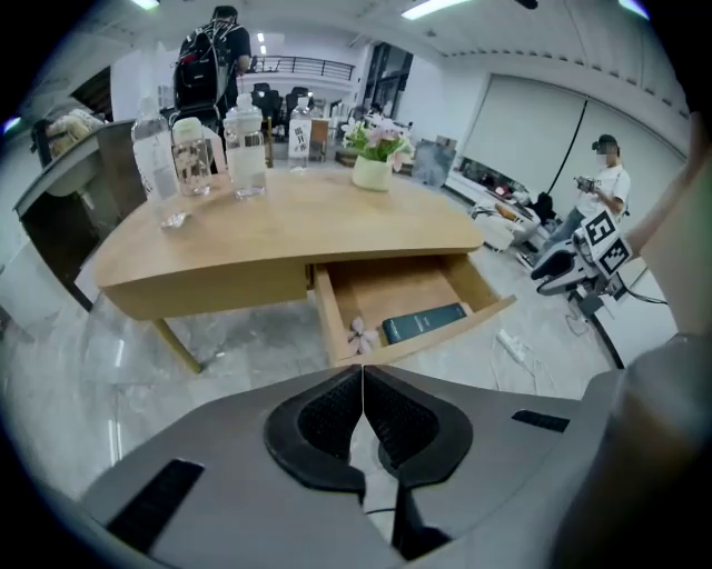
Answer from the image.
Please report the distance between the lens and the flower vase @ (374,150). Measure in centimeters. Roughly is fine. 35 centimeters.
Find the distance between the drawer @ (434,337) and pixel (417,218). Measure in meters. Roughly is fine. 0.26 meters.
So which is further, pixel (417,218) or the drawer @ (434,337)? Pixel (417,218).
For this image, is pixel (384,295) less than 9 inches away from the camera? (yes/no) No.
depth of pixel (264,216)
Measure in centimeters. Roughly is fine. 24 centimeters.
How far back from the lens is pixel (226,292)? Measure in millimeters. 216 millimeters.
